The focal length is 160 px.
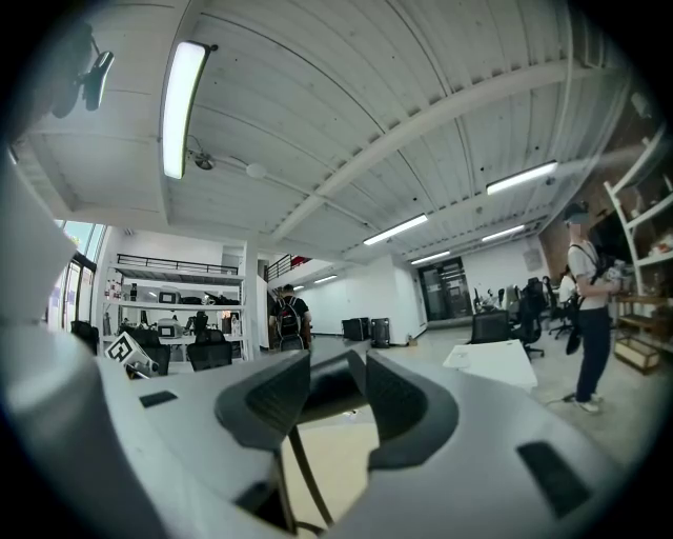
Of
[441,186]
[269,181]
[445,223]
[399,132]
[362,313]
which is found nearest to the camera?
[399,132]

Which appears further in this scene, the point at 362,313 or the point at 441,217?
the point at 362,313

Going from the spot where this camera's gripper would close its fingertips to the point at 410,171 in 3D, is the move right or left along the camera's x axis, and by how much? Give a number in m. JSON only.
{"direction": "right", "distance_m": 0.906}

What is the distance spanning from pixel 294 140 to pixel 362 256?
3.451m

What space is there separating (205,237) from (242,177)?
1353mm

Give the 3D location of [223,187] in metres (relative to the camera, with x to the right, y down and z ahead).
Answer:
(-1.466, -1.102, 1.586)

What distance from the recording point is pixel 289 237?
122.86 inches

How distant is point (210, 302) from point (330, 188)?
6.824 feet

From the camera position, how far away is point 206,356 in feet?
4.071

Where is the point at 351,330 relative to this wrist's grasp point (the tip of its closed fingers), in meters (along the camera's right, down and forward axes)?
(0.378, 1.596, 4.464)

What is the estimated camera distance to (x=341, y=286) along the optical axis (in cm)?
527.7

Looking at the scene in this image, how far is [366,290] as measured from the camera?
15.550 ft

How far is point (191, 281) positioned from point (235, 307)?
0.818 m

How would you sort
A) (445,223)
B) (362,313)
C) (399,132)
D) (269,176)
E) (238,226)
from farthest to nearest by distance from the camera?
(362,313)
(445,223)
(238,226)
(269,176)
(399,132)

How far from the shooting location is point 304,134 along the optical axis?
1.168 m

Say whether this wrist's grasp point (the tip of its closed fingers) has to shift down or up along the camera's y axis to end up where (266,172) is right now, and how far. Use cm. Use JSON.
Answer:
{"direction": "up", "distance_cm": 102.8}

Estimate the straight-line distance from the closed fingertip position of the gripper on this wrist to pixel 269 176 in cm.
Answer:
193.4

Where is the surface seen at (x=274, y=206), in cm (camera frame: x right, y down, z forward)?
(-95.9, -101.5, 215.2)

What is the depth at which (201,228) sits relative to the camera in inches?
79.84

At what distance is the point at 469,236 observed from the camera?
3464mm

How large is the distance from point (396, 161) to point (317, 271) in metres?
3.615

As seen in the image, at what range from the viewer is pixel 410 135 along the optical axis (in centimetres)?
105.6

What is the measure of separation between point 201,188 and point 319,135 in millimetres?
1617

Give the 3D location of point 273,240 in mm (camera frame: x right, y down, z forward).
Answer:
(-1242, -652, 2835)

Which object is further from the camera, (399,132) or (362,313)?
(362,313)

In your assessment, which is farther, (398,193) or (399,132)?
(398,193)

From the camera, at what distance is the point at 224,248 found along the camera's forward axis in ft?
23.035
